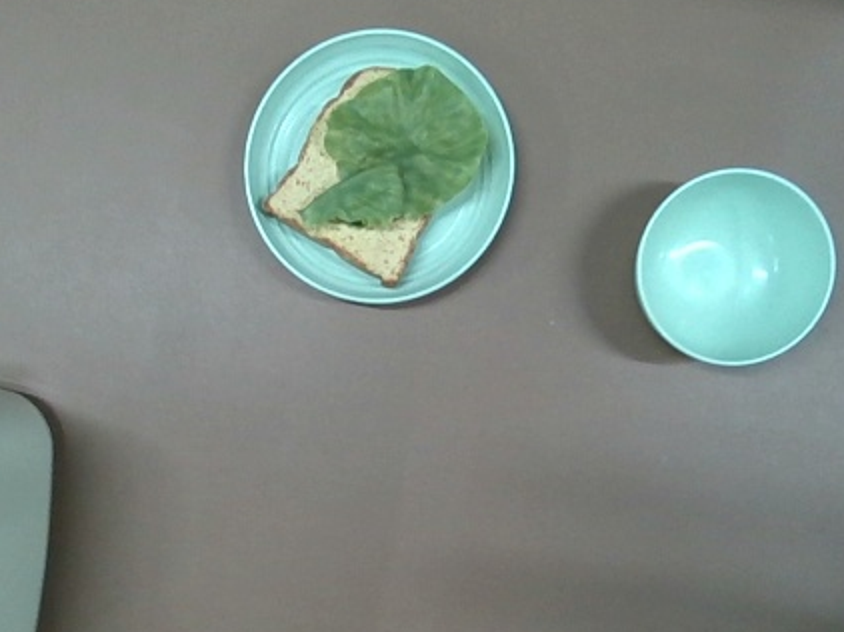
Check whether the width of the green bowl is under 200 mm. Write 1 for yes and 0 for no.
1
